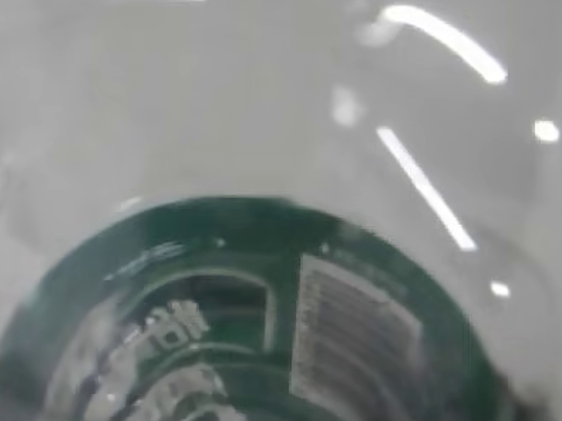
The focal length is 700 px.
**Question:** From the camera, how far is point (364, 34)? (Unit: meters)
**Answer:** Point (364, 34) sits about 0.359 meters away.

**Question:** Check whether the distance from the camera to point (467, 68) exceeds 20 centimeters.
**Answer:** Yes.

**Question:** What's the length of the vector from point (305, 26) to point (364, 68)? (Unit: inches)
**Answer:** I'd say 1.5 inches.

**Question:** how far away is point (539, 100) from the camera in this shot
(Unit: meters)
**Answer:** 0.356 meters, roughly.

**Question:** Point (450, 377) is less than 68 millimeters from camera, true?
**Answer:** No.

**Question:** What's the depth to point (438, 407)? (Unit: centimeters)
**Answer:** About 9.5 centimeters from the camera.

